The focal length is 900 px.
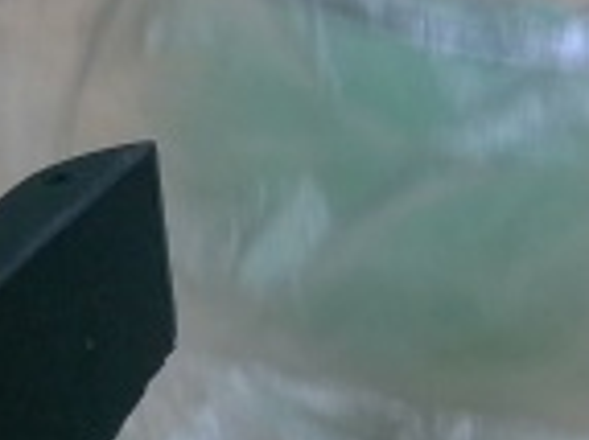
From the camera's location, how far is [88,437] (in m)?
0.085

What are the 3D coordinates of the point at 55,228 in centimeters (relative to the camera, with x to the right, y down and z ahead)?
(-1.8, 0.0, 7.8)

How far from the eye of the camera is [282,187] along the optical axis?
13.4 cm

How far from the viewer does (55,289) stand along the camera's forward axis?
0.078m

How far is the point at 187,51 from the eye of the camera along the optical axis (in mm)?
129

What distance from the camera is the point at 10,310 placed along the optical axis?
7.3 cm

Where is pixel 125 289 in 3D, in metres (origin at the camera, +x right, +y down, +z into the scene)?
(-0.015, 0.006, 0.090)

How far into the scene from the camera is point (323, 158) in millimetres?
126

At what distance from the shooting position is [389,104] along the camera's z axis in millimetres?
115

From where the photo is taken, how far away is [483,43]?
106 mm

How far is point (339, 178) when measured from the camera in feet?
0.415
